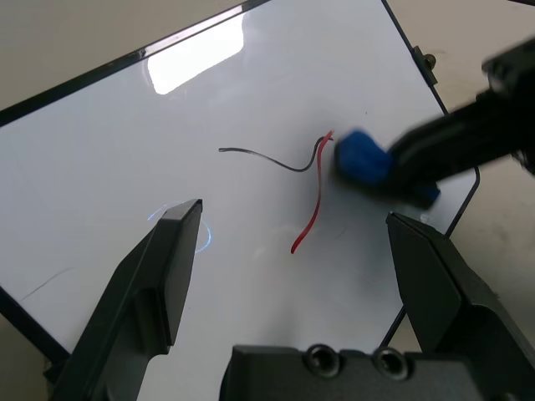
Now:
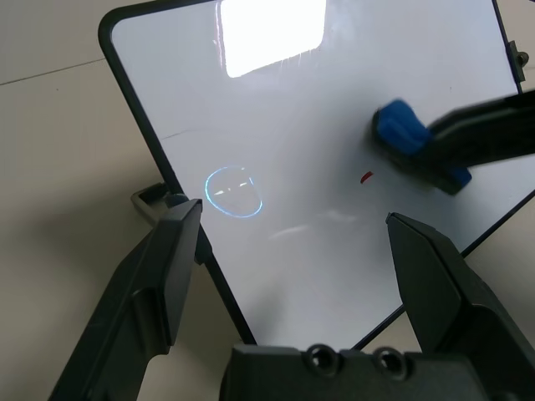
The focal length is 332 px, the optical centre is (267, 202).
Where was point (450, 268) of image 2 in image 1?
on the gripper
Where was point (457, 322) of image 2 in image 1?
on the gripper
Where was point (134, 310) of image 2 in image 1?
on the gripper
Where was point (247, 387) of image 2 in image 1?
on the gripper
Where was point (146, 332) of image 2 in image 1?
on the gripper
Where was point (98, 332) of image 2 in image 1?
on the gripper
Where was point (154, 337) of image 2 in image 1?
on the gripper
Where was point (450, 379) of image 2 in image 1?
on the gripper
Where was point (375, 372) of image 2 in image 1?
on the gripper
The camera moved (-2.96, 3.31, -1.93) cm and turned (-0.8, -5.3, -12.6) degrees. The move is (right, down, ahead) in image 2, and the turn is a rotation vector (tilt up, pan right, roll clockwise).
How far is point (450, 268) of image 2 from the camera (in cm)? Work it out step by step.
In image 1: it moves with the camera, so can't triangulate
Depth ~ 8.4 cm
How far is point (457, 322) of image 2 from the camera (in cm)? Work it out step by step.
In image 1: it moves with the camera, so can't triangulate
Depth ~ 7.9 cm
